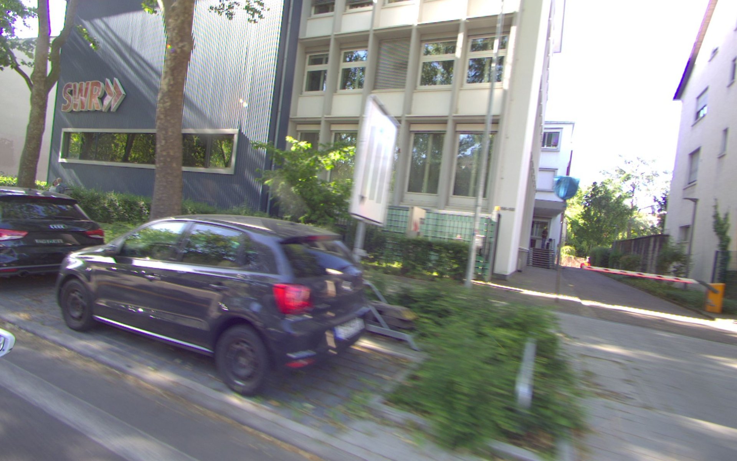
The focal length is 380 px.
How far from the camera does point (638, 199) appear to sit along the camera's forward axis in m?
48.4

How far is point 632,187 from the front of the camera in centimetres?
5119

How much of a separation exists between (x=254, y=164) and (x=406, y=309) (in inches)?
470

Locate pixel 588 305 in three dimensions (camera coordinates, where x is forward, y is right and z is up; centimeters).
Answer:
(1084, 625, -177)

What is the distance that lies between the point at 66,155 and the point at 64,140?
83 cm

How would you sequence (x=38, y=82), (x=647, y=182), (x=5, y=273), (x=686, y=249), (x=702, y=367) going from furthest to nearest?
(x=647, y=182) → (x=686, y=249) → (x=38, y=82) → (x=702, y=367) → (x=5, y=273)

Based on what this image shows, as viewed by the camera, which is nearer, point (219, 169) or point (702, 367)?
point (702, 367)

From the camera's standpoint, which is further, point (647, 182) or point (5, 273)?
point (647, 182)

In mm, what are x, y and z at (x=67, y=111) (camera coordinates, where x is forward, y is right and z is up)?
(21871, -17458, 7198)

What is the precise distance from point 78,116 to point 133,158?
5.59 m

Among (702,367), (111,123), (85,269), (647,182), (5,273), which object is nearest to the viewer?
(85,269)

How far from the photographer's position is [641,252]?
25633 mm

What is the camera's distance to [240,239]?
141 inches

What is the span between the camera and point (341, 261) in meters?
3.88

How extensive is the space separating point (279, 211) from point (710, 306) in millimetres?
15942

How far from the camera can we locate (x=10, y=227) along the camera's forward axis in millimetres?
5298

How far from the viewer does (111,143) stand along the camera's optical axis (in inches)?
813

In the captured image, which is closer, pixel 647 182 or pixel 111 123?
pixel 111 123

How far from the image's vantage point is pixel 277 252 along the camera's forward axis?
3.27 m

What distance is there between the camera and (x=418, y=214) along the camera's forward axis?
11715 mm

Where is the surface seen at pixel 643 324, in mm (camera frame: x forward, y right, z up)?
(8630, 6218, -1830)

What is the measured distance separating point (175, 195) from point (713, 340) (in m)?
11.9

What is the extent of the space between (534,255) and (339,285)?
33.9 m
